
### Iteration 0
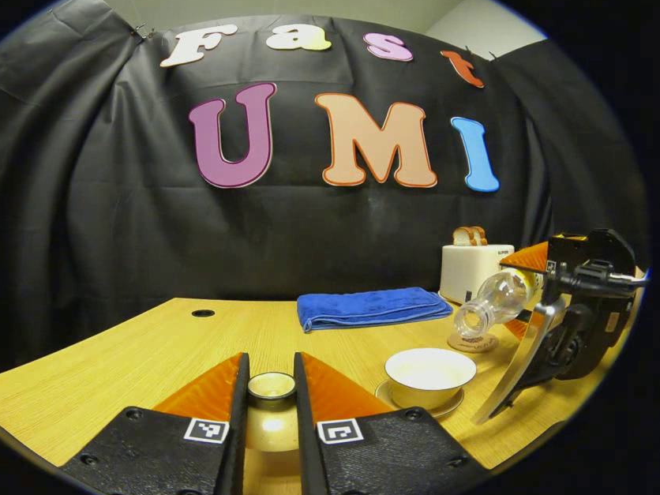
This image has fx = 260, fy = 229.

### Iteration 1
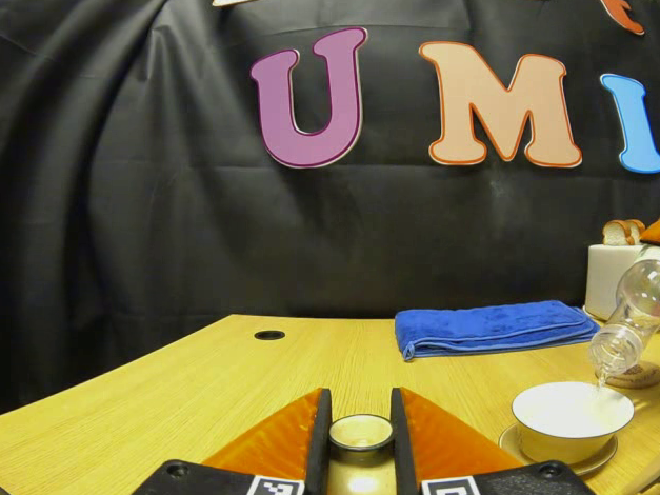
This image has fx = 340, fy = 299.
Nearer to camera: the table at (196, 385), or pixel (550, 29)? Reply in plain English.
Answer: The nearer one is the table at (196, 385).
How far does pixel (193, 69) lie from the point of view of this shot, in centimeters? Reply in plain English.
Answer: Close to 60.7cm.
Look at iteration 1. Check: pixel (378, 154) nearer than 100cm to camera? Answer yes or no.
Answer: Yes
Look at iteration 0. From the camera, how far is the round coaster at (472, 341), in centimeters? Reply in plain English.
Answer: Looks like 31.8cm.
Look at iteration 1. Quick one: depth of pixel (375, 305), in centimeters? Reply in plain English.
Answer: Roughly 64.6cm from the viewpoint.
